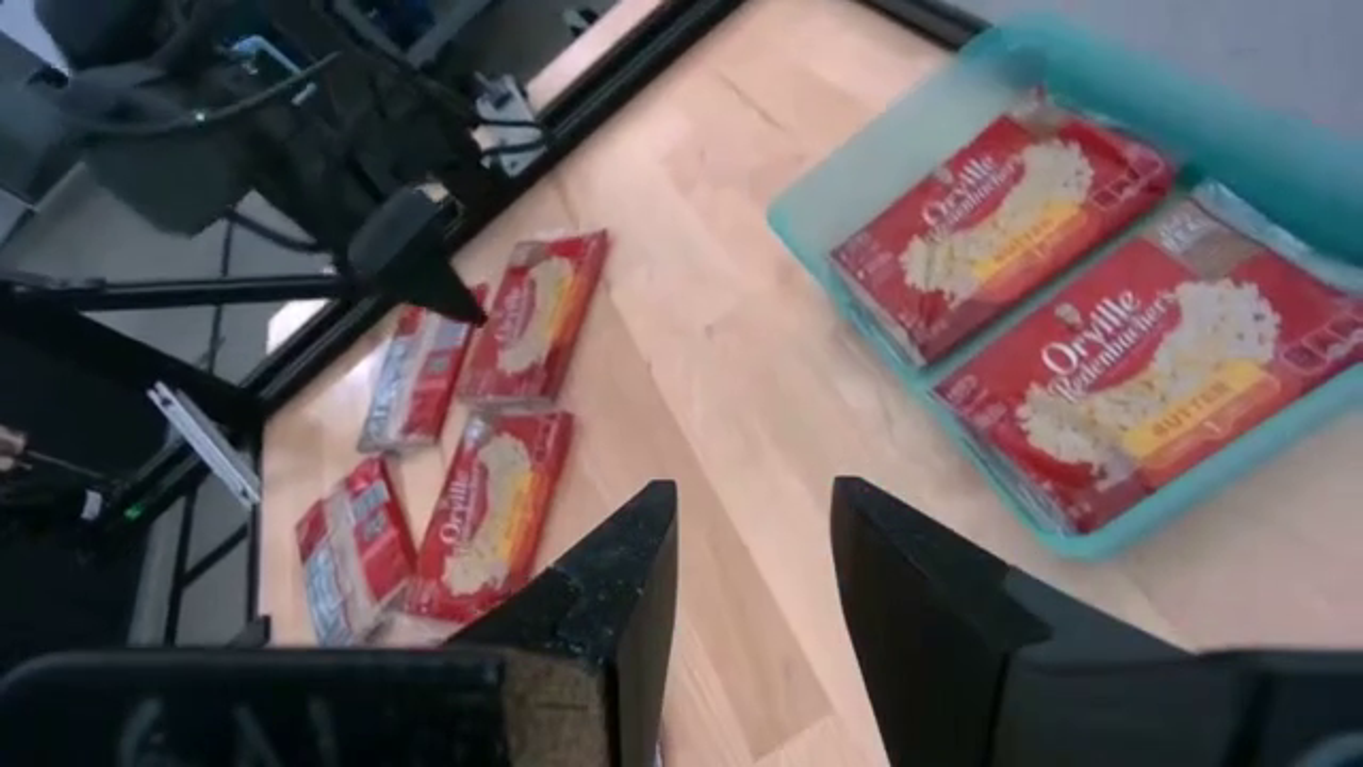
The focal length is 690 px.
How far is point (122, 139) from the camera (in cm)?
31.6
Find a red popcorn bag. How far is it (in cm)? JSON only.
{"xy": [356, 552], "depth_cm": 53.8}
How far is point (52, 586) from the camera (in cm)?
225.7
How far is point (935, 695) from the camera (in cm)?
7.1
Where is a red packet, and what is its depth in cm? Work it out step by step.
Location: (480, 542)
Edges: (455, 620), (522, 411)
Span in pixels = √((522 - 455)² + (620 - 411)²) = 219 px
True span ≈ 15.1 cm
Distance from the camera = focal length · true span / span in pixels = 690 · 15.1 / 219 = 47.6 cm
